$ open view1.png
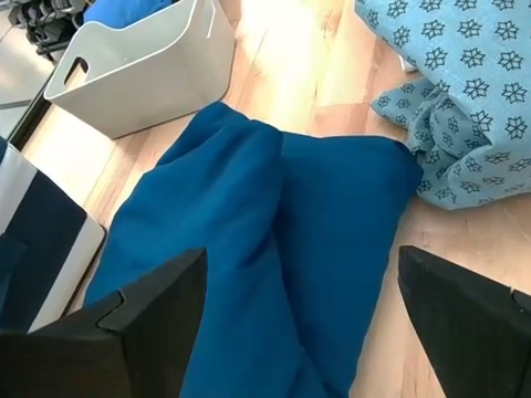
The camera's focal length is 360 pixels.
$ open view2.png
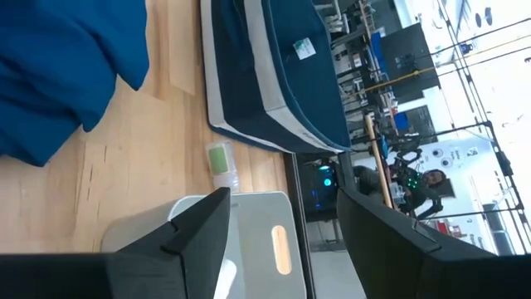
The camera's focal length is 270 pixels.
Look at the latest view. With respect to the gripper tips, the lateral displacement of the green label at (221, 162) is 0.062m left.
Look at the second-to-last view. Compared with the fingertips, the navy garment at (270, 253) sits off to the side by 0.012m left.
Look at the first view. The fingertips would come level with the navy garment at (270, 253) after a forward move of 0.064m.
